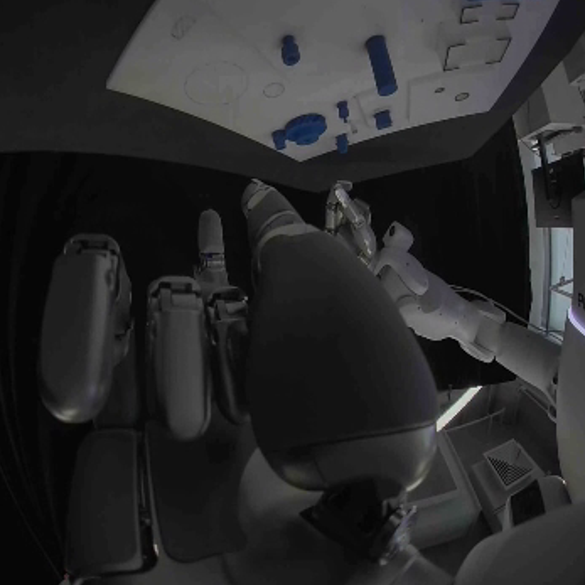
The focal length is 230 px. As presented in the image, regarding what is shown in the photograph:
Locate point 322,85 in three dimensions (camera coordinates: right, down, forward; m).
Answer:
(0.035, -0.163, 0.186)

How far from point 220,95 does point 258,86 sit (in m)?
0.04

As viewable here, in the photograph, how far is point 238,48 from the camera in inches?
5.17

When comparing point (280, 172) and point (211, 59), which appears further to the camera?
point (280, 172)

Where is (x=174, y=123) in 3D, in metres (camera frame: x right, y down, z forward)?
(-0.140, -0.162, 0.215)

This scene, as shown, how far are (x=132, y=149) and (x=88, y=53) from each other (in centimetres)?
16.9

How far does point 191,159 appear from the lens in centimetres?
32.5

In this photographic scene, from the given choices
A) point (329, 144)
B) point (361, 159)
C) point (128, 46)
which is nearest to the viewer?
point (128, 46)

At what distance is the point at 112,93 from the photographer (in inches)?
5.03

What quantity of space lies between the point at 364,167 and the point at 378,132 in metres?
0.26

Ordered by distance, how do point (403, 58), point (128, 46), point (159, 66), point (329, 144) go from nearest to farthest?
point (128, 46) → point (159, 66) → point (403, 58) → point (329, 144)

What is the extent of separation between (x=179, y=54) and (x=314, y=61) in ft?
0.37

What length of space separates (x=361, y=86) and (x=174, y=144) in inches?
10.12

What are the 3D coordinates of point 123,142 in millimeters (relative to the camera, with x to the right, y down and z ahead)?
(-214, -152, 208)

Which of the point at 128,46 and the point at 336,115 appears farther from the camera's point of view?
the point at 336,115

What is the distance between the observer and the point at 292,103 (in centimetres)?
23.1

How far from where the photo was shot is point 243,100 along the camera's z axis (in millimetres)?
204

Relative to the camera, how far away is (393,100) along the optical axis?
23.6 cm

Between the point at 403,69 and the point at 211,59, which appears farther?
the point at 403,69

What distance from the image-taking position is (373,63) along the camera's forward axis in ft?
0.44

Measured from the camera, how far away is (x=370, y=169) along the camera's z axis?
62.8 cm

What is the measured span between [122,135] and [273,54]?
0.20 metres

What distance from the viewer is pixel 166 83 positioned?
0.467ft
